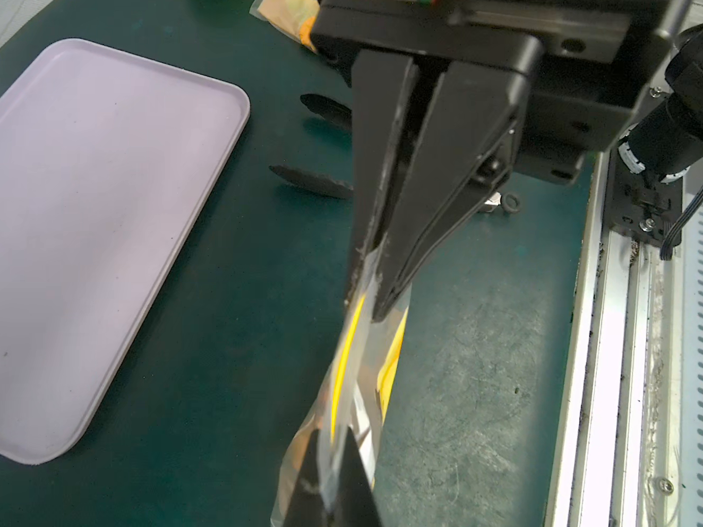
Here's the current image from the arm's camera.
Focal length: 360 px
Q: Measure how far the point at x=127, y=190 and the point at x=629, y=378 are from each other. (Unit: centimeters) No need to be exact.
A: 50 centimeters
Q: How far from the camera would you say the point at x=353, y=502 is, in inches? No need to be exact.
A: 3 inches
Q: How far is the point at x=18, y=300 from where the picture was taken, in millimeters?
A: 304 millimeters
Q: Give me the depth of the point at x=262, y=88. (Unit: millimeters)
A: 410 millimeters
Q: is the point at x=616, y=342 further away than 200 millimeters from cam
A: yes
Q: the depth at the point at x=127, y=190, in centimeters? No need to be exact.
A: 35 centimeters
